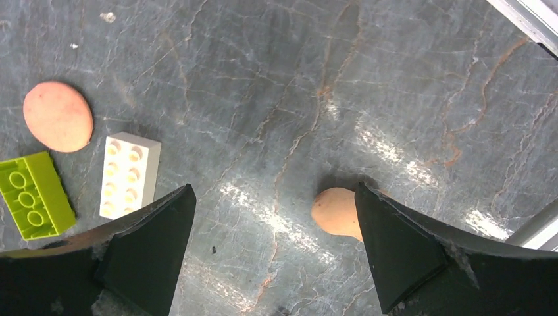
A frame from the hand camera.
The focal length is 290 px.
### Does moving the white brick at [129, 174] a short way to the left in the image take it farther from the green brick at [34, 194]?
No.

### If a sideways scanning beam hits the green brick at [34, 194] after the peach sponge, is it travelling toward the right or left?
Left.

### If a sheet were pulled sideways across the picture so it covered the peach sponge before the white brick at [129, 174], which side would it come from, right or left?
Right.

